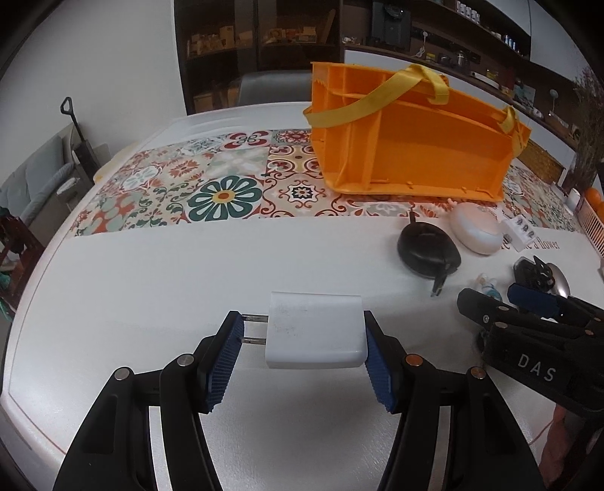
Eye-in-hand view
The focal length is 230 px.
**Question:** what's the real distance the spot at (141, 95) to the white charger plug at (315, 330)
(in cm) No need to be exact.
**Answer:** Around 188 cm.

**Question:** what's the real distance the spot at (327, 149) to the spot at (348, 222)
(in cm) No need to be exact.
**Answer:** Around 9 cm.

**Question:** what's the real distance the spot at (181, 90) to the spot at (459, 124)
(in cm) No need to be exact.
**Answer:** Around 132 cm.

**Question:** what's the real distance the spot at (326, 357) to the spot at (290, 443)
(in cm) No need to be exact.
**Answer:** Around 7 cm.

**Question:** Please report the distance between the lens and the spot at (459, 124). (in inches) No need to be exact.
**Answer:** That's 7 in.

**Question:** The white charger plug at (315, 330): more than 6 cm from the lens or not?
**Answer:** yes

